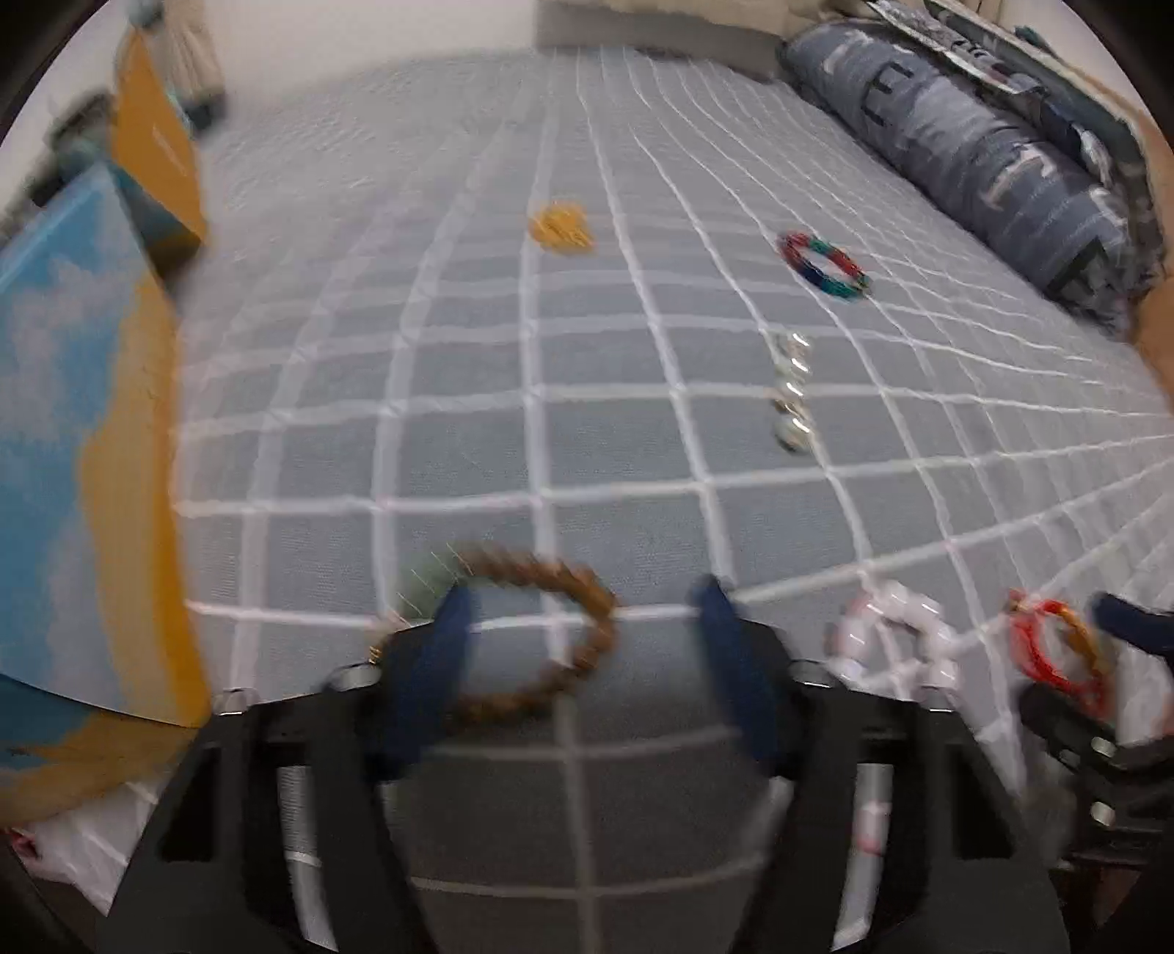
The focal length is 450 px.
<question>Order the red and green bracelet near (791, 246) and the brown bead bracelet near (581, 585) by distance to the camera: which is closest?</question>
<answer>The brown bead bracelet</answer>
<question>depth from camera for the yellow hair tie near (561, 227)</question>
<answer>About 221mm</answer>
